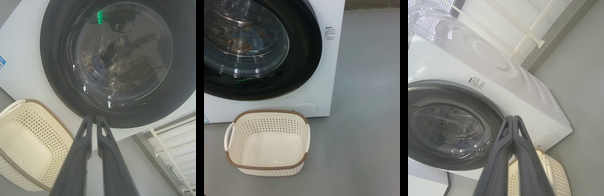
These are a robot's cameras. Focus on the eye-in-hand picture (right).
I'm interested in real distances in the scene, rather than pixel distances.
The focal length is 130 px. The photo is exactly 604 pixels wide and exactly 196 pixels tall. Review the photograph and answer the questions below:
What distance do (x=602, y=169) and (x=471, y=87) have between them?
52.9 centimetres

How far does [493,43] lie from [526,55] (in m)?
0.353

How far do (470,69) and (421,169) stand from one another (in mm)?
2019

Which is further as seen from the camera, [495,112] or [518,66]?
[518,66]

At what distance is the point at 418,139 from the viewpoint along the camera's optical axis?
22.79 inches

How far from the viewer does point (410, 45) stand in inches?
14.89

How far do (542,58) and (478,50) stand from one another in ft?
2.602

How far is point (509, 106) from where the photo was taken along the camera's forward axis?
492mm

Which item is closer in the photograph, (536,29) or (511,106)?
(511,106)

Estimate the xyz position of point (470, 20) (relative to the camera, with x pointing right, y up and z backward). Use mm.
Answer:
(-321, 699, -1267)

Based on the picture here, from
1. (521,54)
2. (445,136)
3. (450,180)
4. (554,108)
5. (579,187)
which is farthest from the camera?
(450,180)

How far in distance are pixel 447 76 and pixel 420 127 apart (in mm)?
282

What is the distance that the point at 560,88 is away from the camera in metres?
0.856

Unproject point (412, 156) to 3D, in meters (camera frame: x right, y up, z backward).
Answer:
(-0.418, -0.262, -0.580)

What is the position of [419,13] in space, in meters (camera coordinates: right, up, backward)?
(-0.287, 0.279, -0.460)

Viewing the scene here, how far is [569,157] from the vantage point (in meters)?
0.552

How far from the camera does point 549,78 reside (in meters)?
1.033

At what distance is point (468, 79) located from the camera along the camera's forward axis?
43.4 centimetres

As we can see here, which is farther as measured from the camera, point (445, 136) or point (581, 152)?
point (445, 136)

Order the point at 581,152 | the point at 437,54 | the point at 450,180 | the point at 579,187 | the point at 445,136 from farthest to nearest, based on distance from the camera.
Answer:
the point at 450,180
the point at 445,136
the point at 581,152
the point at 579,187
the point at 437,54

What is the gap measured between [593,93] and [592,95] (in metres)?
0.011

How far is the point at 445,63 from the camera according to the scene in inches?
16.01

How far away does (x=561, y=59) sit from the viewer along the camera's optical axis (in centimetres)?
102.3
